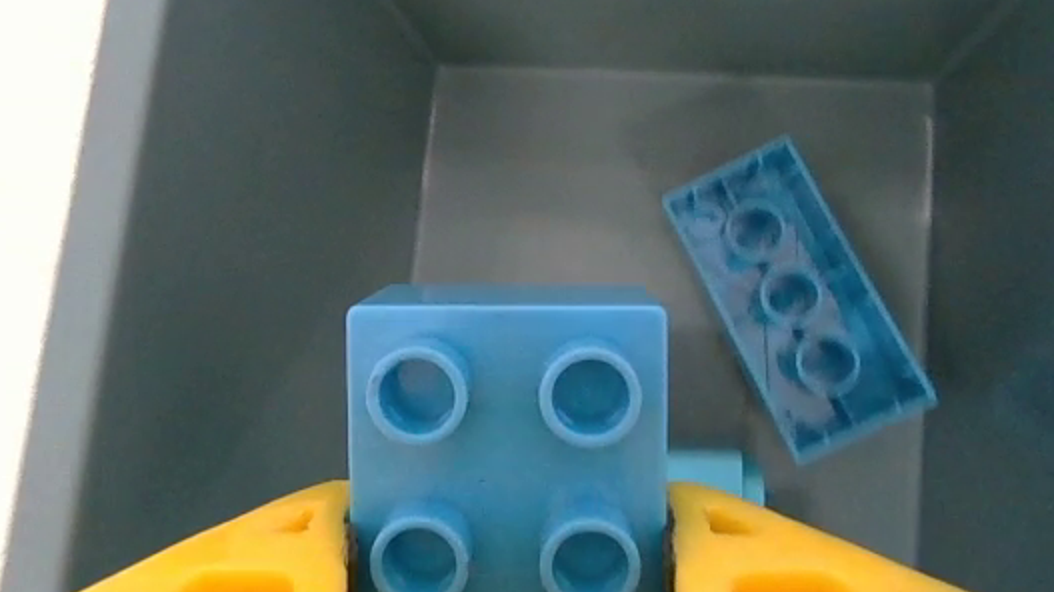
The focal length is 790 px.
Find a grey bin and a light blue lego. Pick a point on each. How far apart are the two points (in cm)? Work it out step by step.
Grey bin: at (445, 9), depth ≈ 17.9 cm
Light blue lego: at (507, 405), depth ≈ 7.5 cm
Difference in the image plane ≈ 6.9 cm
Depth difference = 17.9 − 7.5 = 10.4 cm
Straight-line distance = √(difference in the image plane² + depth difference²) = √(6.9² + 10.4²) = 12.5 cm
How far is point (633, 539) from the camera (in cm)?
7.2
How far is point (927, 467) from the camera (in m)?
0.176
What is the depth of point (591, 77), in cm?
20.8
